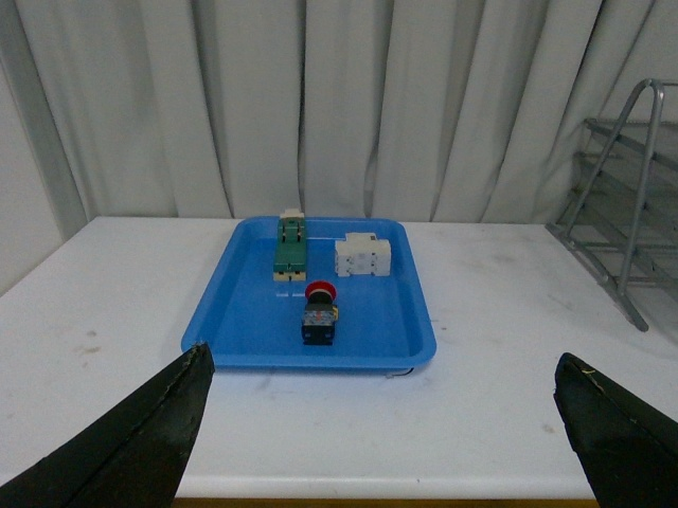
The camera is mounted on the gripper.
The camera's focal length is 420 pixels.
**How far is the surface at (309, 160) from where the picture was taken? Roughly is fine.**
67 cm

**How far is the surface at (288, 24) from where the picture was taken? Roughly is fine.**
56 cm

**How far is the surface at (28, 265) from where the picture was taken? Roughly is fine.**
61 cm

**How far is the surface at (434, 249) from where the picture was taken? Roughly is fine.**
68 cm

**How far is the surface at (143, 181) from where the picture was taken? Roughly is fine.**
70 cm

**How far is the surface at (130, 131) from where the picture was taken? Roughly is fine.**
65 cm

